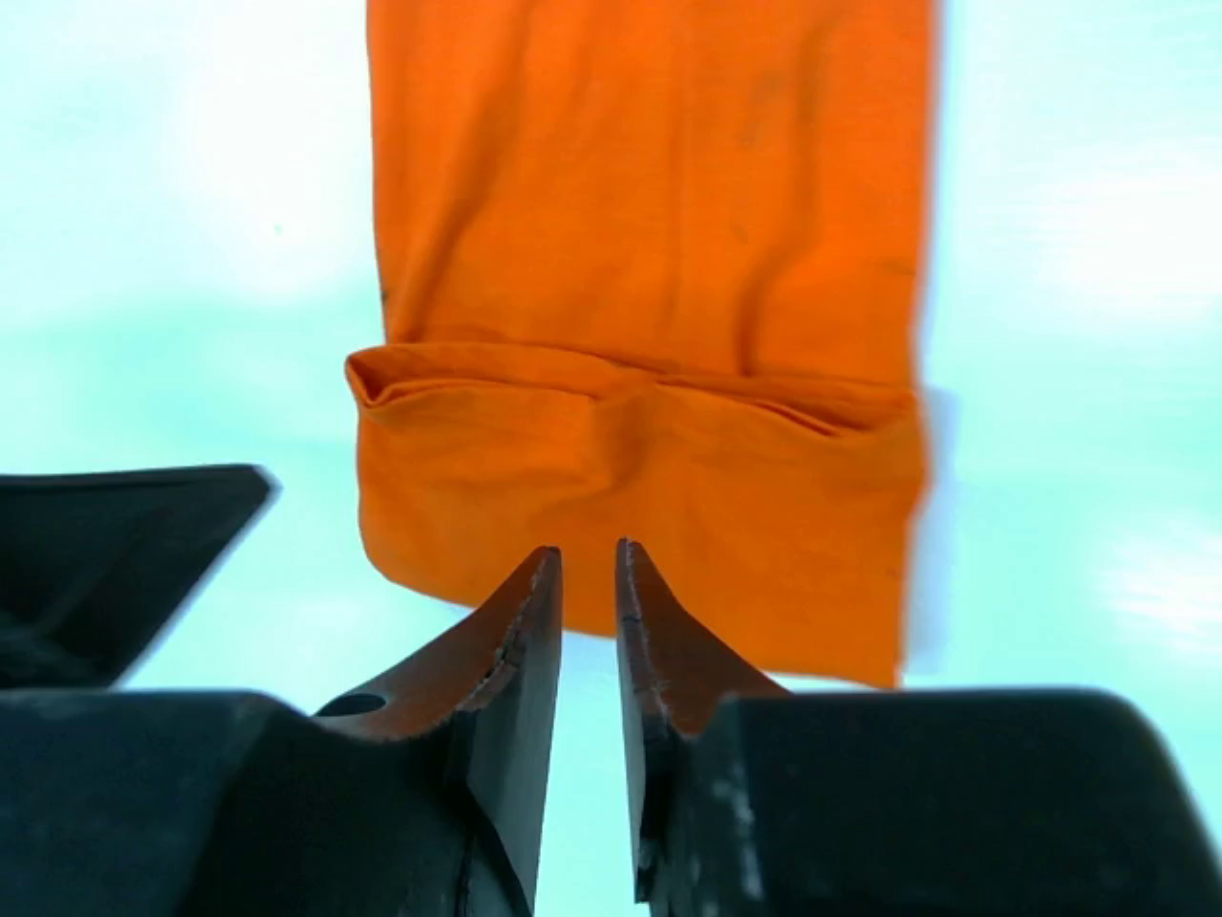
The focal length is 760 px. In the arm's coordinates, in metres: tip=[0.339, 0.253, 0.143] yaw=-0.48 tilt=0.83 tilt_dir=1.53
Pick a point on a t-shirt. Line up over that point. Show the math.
T-shirt: pixel (638, 230)
Where the gripper would land: (739, 480)
Offset right in the image ≈ -0.031 m
Offset up in the image ≈ 0.080 m
Image right, in the arm's axes = (cos(yaw), sin(yaw)) = (cos(-0.48), sin(-0.48)) = (0.887, -0.462)
Image up, in the arm's axes = (-sin(yaw), cos(yaw)) = (0.462, 0.887)
Move = offset right × image right + offset up × image up = -0.031 × (0.887, -0.462) + 0.080 × (0.462, 0.887) = (0.009, 0.085) m
Goal = tip + move = (0.339, 0.253) + (0.009, 0.085) = (0.348, 0.338) m
Distance to move = √(0.009² + 0.085²) = 0.085 m
Lined up before moving (within 0.02 m)? 0.085 ≥ 0.02, so no
